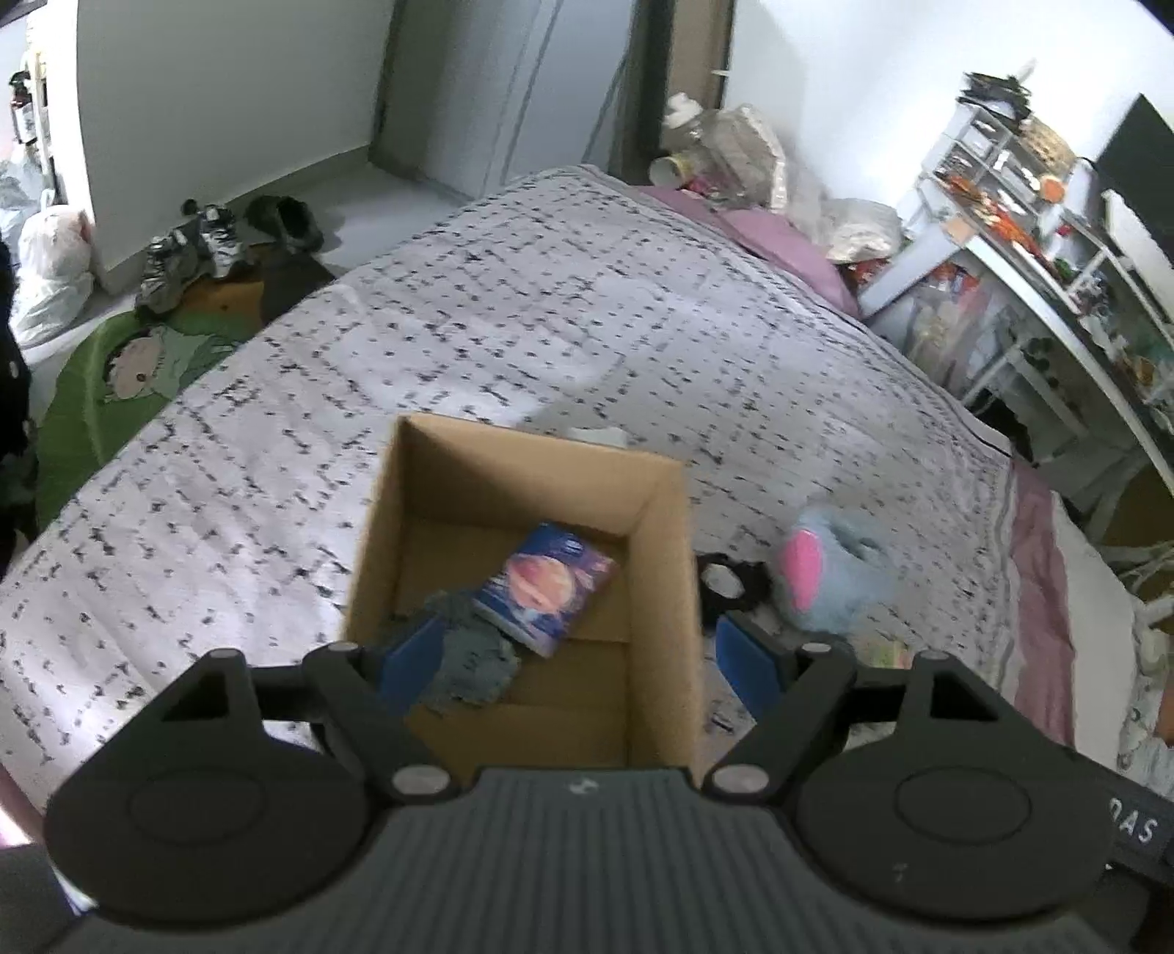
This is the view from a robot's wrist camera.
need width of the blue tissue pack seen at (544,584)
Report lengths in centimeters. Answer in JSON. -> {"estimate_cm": 5.0}
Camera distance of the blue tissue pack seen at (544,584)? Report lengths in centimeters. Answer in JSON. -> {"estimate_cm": 29.8}
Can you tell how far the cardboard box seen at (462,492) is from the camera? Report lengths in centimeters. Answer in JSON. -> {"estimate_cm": 30.8}
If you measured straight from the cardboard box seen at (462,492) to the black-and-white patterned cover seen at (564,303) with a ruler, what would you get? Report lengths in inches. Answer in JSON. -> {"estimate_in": 10.3}
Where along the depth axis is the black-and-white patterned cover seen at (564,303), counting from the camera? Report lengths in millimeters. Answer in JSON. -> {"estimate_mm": 494}
